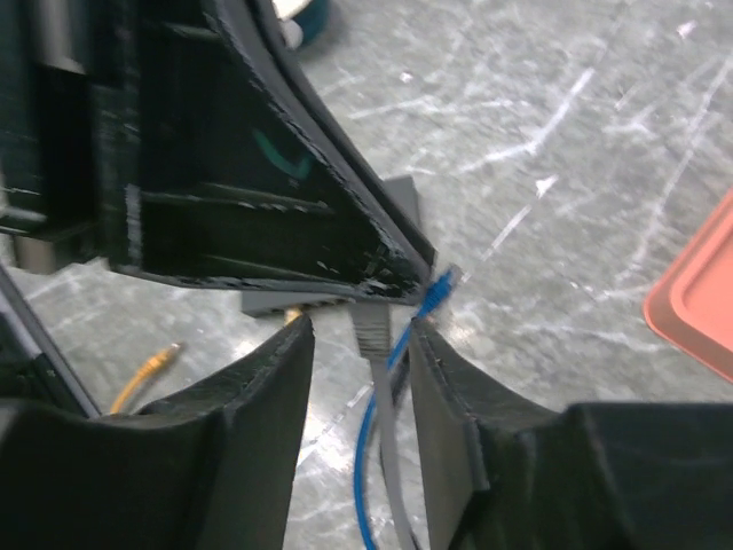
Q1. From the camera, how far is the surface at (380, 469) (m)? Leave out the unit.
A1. 0.343

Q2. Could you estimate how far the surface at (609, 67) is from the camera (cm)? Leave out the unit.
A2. 40.3

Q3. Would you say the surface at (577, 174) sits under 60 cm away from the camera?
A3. yes

